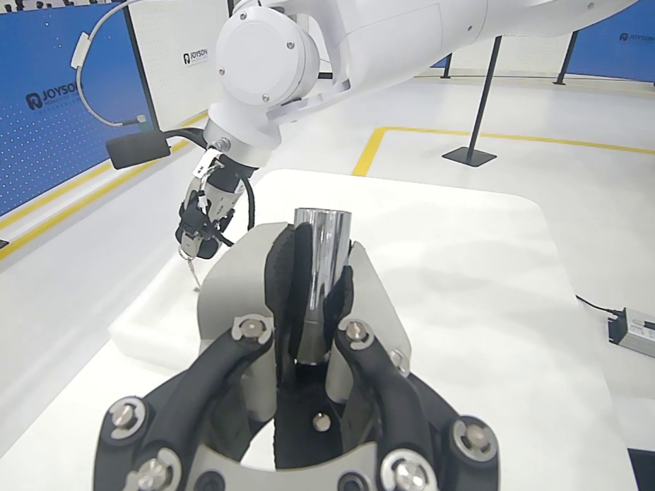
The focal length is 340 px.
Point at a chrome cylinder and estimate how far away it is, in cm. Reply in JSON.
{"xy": [328, 225], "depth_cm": 11.3}
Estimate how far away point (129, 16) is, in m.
2.308
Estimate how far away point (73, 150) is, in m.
2.173
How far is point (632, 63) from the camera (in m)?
3.644
